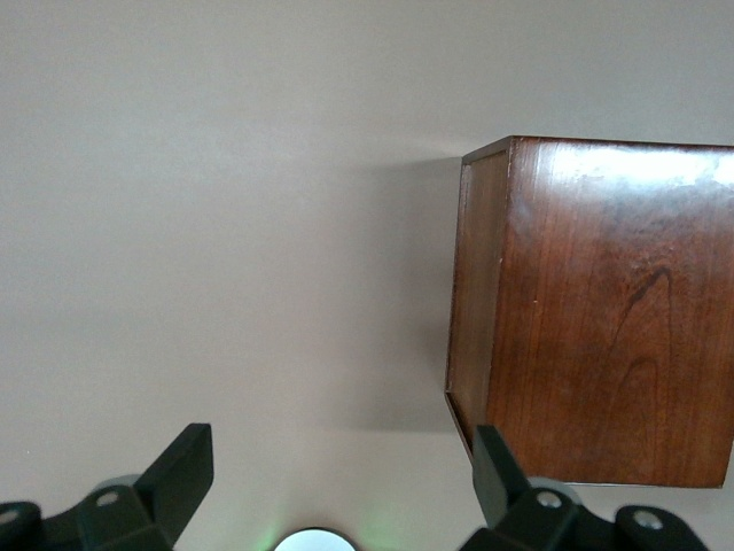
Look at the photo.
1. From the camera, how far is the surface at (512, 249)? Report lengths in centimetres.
Measured from the camera, the surface at (512, 249) is 41.6 centimetres away.
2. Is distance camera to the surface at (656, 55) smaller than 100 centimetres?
yes
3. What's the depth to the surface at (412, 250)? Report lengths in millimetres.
The distance between the lens and the surface at (412, 250) is 626 millimetres.
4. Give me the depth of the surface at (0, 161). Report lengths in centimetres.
Seen from the camera, the surface at (0, 161) lies at a depth of 59.9 centimetres.
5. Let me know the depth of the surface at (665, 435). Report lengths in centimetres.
The surface at (665, 435) has a depth from the camera of 44.8 centimetres.
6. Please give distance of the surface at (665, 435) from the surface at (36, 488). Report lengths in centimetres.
Measured in 3D, the distance from the surface at (665, 435) to the surface at (36, 488) is 86.8 centimetres.
